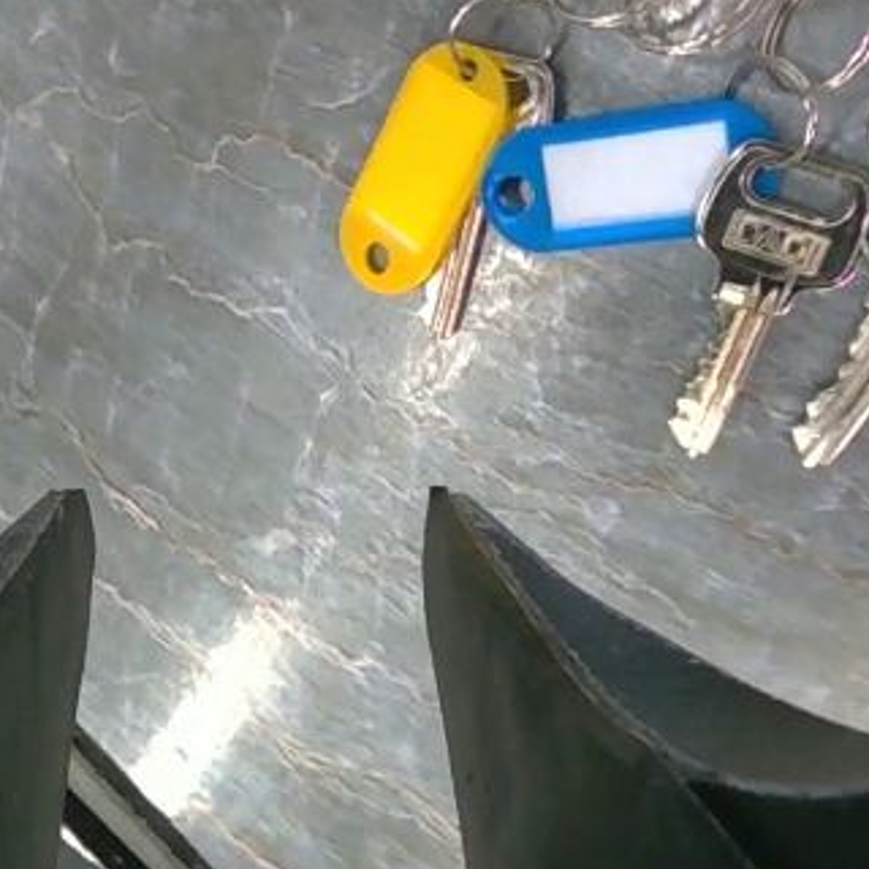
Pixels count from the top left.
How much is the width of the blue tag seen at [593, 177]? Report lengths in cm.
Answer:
around 2.2 cm
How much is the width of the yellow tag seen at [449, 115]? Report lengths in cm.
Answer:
around 2.1 cm
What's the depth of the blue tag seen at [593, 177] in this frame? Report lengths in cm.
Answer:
around 19.6 cm
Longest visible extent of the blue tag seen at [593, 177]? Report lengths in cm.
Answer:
around 4.0 cm
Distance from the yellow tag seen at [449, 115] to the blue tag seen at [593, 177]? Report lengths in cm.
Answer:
around 2.8 cm
